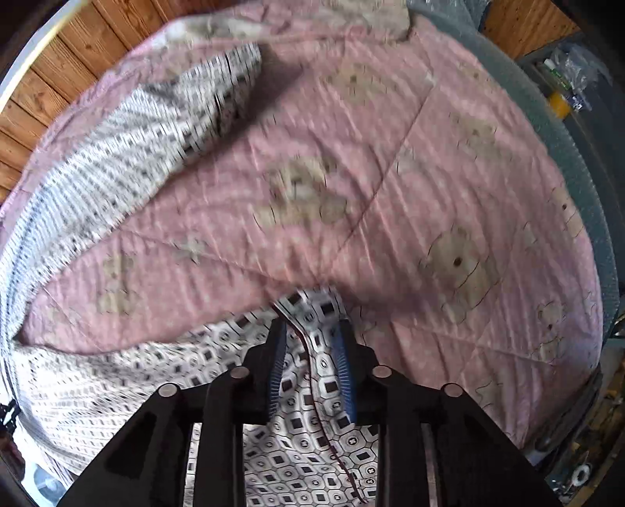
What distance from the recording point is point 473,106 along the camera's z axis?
0.517 feet

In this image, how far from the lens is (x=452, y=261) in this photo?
14.1cm

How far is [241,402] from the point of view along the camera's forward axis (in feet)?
0.210

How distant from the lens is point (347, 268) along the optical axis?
0.484ft

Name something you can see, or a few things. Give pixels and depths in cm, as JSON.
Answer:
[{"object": "quilt", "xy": [410, 175], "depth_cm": 15.4}]

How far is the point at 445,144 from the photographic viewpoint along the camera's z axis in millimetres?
156

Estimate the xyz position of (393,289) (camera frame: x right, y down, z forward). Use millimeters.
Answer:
(52, 16, 143)

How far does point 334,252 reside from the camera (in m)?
0.150

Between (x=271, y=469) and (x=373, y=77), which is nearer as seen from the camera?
(x=271, y=469)

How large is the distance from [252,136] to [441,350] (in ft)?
0.688

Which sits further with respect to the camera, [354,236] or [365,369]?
[354,236]

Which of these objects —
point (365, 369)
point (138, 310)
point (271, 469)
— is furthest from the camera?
point (138, 310)

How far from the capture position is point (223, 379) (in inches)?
2.74

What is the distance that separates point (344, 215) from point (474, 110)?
0.184 meters

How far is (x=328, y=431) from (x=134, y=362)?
0.507 feet

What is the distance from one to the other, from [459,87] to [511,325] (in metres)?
0.232

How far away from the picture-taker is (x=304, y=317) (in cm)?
12.4

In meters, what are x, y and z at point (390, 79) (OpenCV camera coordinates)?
(0.077, -0.177, 0.169)
